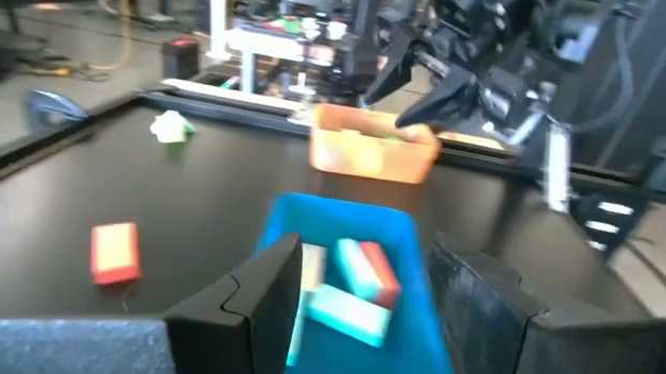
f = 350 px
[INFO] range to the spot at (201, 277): 30.6 centimetres
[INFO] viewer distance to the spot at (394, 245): 32.8 centimetres
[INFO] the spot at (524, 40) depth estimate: 32.2 centimetres
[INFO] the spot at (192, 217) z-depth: 37.8 centimetres
